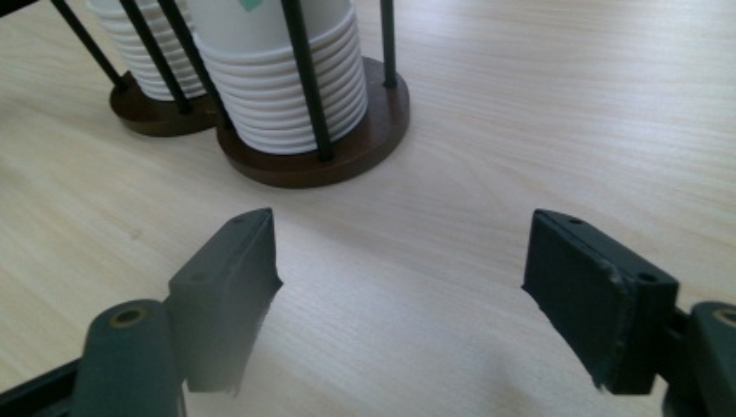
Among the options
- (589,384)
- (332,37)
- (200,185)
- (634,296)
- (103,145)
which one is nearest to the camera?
(634,296)

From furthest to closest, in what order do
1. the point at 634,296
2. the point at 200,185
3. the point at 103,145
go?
the point at 103,145 → the point at 200,185 → the point at 634,296

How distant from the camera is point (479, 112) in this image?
20.2 centimetres

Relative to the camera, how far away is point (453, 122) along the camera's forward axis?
0.199m

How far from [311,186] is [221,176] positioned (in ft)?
0.168

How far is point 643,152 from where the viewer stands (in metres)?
0.171

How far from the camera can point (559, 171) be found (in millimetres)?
170

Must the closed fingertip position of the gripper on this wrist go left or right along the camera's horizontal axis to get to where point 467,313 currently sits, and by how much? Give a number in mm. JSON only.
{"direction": "right", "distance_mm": 27}

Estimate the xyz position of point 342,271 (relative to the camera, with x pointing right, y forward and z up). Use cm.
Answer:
(-0.9, 15.2, -2.5)

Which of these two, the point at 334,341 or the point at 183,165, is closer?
the point at 334,341

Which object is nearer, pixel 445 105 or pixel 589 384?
pixel 589 384

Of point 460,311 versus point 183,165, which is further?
point 183,165

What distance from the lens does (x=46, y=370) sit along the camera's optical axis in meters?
0.140

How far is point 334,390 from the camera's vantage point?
0.409 feet

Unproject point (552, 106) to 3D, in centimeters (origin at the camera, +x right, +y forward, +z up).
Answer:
(9.8, 19.8, 5.4)

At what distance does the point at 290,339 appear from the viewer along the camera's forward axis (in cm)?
13.7

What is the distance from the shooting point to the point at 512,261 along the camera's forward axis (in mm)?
145

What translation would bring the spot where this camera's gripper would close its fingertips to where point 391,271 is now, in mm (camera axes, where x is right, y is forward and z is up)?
(1, 37, -16)

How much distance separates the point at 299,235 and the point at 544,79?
16.3cm

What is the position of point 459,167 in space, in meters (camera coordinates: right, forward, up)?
(0.044, 0.179, 0.020)

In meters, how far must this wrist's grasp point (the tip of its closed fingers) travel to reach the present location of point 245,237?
0.046

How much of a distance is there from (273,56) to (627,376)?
0.143 meters

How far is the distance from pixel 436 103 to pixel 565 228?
14.4cm

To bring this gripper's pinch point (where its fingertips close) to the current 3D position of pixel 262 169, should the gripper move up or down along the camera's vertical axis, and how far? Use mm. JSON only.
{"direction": "up", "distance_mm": 27}

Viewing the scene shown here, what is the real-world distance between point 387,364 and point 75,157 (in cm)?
22.2

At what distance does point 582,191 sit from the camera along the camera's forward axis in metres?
0.161

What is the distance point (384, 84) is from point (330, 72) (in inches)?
2.22
